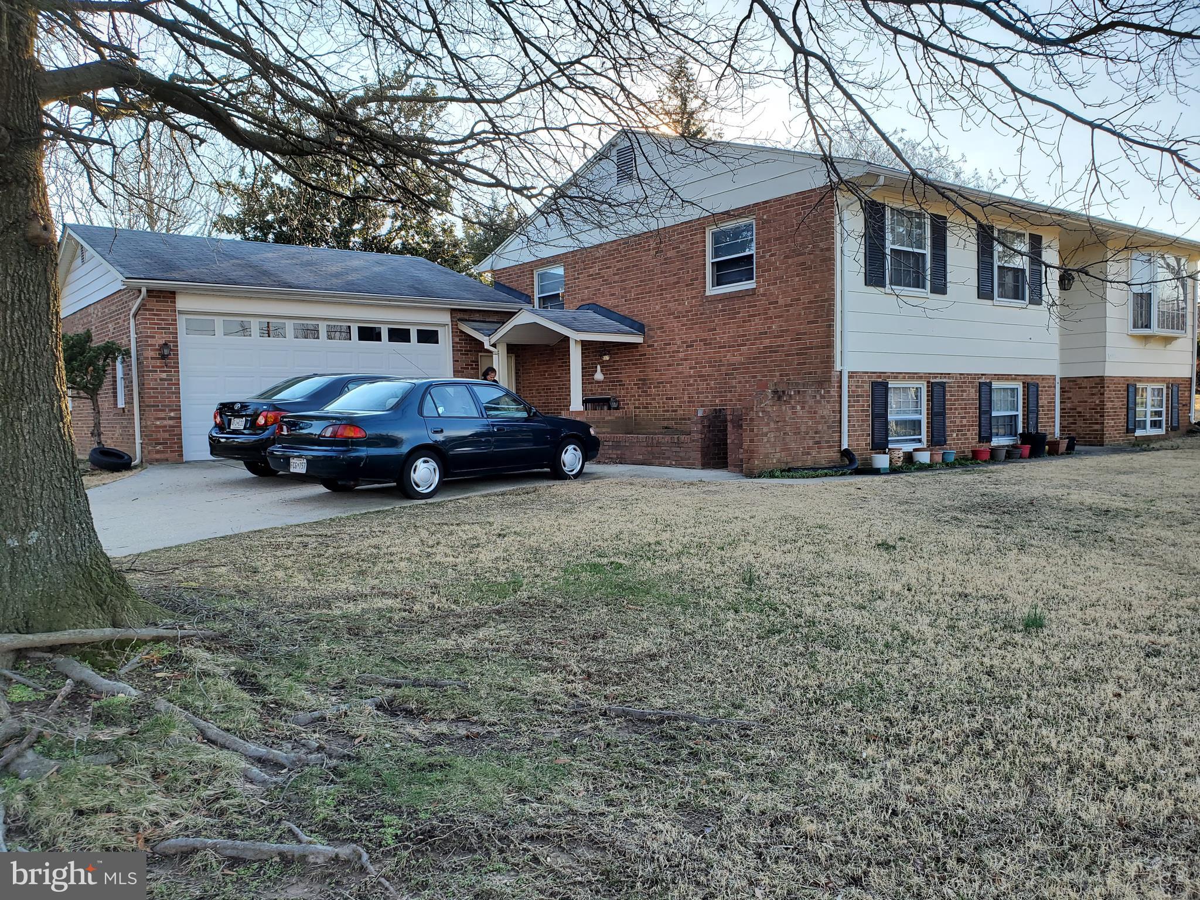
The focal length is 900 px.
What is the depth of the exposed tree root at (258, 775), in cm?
330.0
